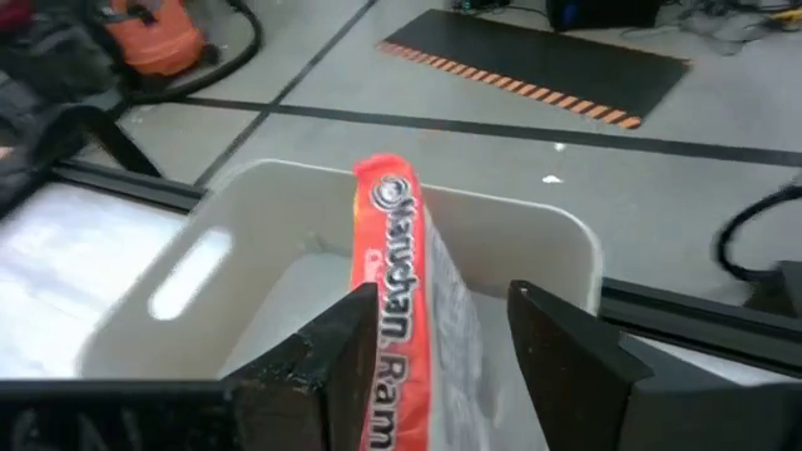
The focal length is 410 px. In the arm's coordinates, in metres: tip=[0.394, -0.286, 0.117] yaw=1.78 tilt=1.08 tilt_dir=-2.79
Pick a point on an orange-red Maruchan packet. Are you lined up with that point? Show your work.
Orange-red Maruchan packet: at (389, 263)
Spot straight below the gripper: (455, 337)
Offset right in the picture ≈ -0.017 m
Offset up in the picture ≈ 0.018 m
Picture right, in the arm's axes = (cos(yaw), sin(yaw)) = (cos(1.78), sin(1.78)) = (-0.208, 0.978)
Picture up, in the arm's axes = (-sin(yaw), cos(yaw)) = (-0.978, -0.208)
Move = offset right × picture right + offset up × picture up = -0.017 × (-0.208, 0.978) + 0.018 × (-0.978, -0.208) = (-0.014, -0.020) m
Target = tip + move = (0.394, -0.286) + (-0.014, -0.020) = (0.380, -0.306) m
Length of the move = √((-0.014)² + (-0.020)²) = 0.024 m
Lined up (within 0.02 m)? 0.024 ≥ 0.02, so no
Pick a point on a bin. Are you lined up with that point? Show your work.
Bin: at (266, 236)
Spot straight below the gripper: (455, 337)
Offset right in the picture ≈ -0.116 m
Offset up in the picture ≈ 0.101 m
Picture right, in the arm's axes = (cos(yaw), sin(yaw)) = (cos(1.78), sin(1.78)) = (-0.208, 0.978)
Picture up, in the arm's axes = (-sin(yaw), cos(yaw)) = (-0.978, -0.208)
Move = offset right × picture right + offset up × picture up = -0.116 × (-0.208, 0.978) + 0.101 × (-0.978, -0.208) = (-0.075, -0.134) m
Target = tip + move = (0.394, -0.286) + (-0.075, -0.134) = (0.319, -0.420) m
Length of the move = √((-0.075)² + (-0.134)²) = 0.154 m
Lined up (within 0.02 m)? 0.154 ≥ 0.02, so no
